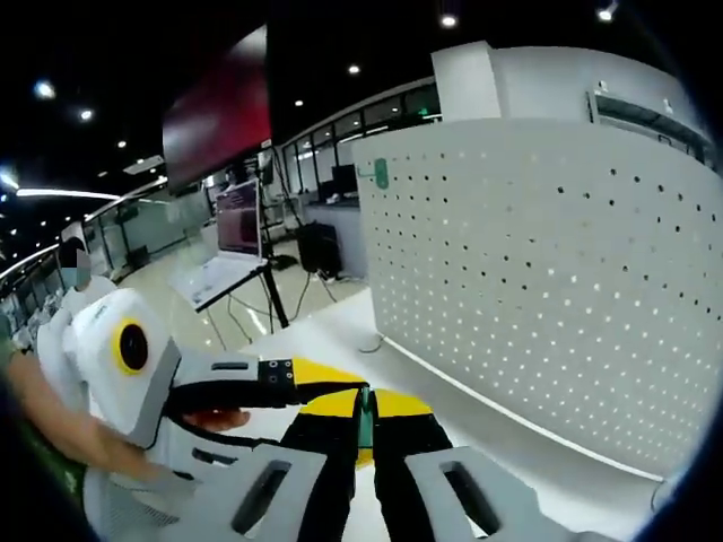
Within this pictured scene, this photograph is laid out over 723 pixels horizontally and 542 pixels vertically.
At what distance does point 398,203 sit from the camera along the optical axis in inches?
12.23

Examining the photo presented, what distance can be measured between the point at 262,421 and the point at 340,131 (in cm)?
520.2

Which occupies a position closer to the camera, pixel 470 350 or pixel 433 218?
pixel 433 218

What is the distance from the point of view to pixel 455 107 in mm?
1907

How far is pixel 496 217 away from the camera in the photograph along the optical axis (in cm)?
20.7

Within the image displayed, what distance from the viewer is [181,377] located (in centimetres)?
10.5

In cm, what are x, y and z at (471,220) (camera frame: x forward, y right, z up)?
(23.3, 11.4, 6.3)

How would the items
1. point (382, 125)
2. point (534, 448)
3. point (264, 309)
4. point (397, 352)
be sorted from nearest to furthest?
point (534, 448) < point (397, 352) < point (264, 309) < point (382, 125)

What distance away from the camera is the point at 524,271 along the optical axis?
20.1 cm

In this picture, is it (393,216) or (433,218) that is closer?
(433,218)

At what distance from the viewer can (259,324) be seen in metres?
2.085

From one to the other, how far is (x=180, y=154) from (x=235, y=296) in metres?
2.371

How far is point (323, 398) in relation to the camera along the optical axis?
92 mm

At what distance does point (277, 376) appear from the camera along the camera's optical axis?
0.126 meters

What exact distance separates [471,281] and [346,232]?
2.246 m

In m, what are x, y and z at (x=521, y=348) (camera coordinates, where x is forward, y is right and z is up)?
(0.229, 0.183, -0.081)

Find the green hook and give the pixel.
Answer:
(364, 419)

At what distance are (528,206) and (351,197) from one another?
2802 mm
